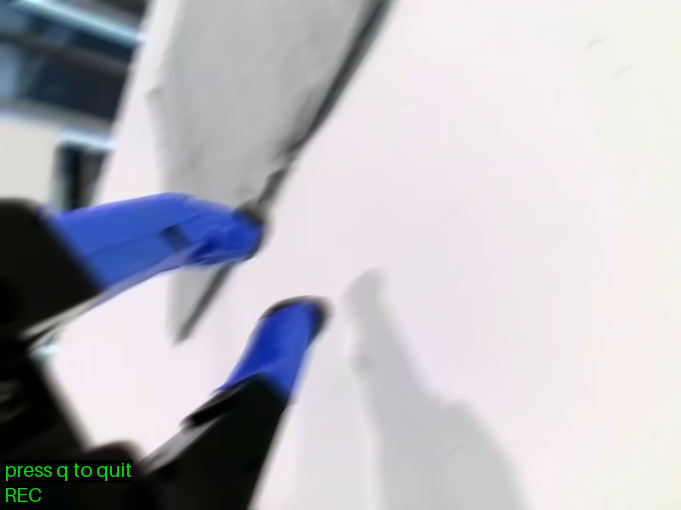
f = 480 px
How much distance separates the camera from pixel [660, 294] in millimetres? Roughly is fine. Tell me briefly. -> Looks like 80 millimeters.
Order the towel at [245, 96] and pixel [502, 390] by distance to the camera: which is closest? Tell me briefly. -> Closer: pixel [502, 390]
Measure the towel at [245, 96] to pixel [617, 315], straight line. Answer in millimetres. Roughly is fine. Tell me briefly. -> I get 200 millimeters.
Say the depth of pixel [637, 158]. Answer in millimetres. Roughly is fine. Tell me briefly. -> Around 86 millimeters.
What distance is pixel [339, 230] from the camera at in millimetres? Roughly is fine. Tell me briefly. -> Estimated at 158 millimeters.
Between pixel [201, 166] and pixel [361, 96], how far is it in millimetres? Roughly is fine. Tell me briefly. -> approx 148 millimeters
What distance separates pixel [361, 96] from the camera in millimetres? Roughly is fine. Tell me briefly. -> It's about 160 millimeters away.
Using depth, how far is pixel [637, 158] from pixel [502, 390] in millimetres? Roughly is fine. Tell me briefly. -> The distance is about 52 millimeters.
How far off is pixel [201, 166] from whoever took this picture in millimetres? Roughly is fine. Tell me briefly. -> Somewhere near 278 millimeters.
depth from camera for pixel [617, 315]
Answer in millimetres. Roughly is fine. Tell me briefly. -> That's 86 millimeters.
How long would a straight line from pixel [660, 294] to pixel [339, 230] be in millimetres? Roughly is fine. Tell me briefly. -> Approximately 96 millimeters.
